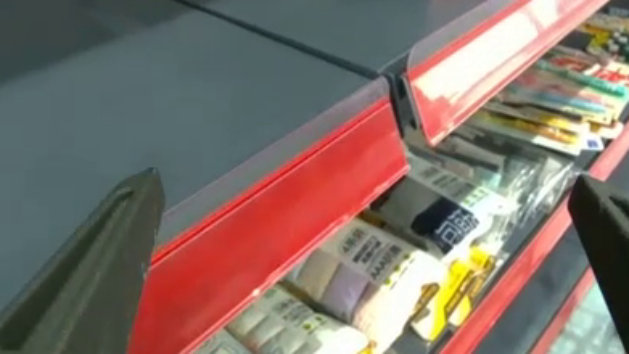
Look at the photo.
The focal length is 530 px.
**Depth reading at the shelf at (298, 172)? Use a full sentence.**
From the viewpoint of this photo, the shelf at (298, 172) is 8.8 in away.

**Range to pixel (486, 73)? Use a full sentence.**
From where the picture was taken, pixel (486, 73) is about 12.2 in away.

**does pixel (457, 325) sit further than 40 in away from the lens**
no

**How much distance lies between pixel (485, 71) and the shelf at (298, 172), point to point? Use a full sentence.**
A string stretched from pixel (485, 71) to the shelf at (298, 172) would measure 5.8 in.

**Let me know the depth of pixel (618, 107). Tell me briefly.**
The camera depth at pixel (618, 107) is 38.3 in.

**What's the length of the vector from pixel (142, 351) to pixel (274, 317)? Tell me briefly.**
distance from pixel (142, 351) to pixel (274, 317) is roughly 17.5 in

